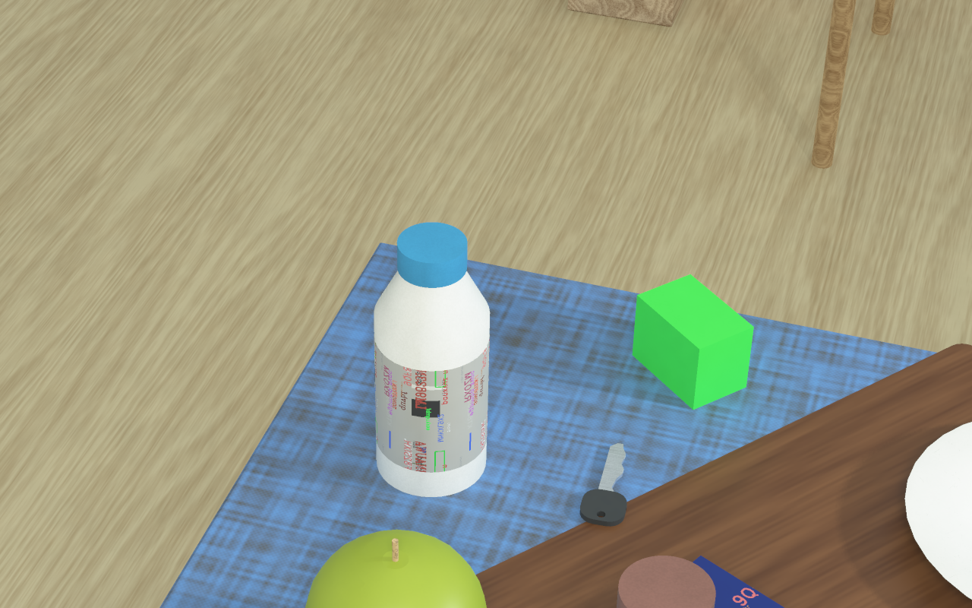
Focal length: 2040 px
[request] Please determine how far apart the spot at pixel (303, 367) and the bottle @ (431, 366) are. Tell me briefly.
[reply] About 1.5m apart.
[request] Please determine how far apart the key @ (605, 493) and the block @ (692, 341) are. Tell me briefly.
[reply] About 0.1m apart.
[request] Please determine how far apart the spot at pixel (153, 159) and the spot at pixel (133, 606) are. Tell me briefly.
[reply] About 0.8m apart.
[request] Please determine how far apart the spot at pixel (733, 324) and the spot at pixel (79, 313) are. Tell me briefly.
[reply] About 1.6m apart.
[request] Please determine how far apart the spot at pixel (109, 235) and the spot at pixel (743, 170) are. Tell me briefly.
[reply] About 0.8m apart.
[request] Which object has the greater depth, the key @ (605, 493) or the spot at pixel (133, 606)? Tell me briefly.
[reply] I'd go with the spot at pixel (133, 606).
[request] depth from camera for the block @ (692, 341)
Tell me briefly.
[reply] It's roughly 1.0m from the lens.
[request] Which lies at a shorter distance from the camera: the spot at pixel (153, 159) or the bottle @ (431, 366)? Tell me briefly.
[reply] The bottle @ (431, 366) is closer to the camera.
